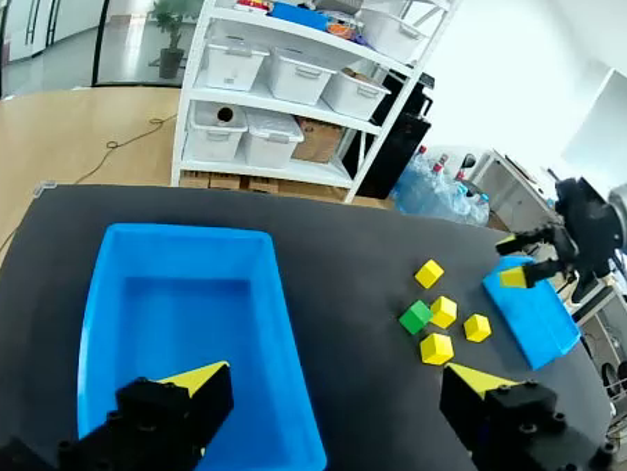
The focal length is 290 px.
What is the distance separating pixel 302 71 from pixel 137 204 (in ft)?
3.898

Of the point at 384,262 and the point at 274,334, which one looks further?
the point at 384,262

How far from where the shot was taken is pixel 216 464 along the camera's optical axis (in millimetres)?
177

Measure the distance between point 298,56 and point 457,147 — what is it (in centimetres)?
176.7

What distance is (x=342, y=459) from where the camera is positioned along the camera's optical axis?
0.212m

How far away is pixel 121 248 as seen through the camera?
244mm

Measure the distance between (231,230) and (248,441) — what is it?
0.656 ft

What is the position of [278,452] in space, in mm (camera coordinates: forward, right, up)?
(202, -34, -187)

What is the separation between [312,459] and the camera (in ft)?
0.516

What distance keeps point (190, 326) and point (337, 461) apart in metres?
0.194

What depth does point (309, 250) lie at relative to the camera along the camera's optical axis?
1.335 feet

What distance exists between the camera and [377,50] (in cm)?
125.4

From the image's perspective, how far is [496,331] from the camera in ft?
1.392

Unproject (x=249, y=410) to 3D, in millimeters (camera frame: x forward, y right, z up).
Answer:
(223, -60, -155)

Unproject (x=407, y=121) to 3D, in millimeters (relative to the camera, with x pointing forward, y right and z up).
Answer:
(1700, 586, 743)

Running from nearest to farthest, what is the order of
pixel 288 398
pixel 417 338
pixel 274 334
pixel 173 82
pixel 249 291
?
pixel 288 398, pixel 274 334, pixel 249 291, pixel 417 338, pixel 173 82

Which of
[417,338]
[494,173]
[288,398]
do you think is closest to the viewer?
[288,398]

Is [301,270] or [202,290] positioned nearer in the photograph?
[202,290]

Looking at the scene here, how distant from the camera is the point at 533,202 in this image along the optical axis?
2.317m

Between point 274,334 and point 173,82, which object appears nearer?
point 274,334

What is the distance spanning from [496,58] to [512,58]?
0.219 m

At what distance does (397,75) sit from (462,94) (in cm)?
84.4

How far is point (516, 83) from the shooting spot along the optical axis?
198.5 centimetres
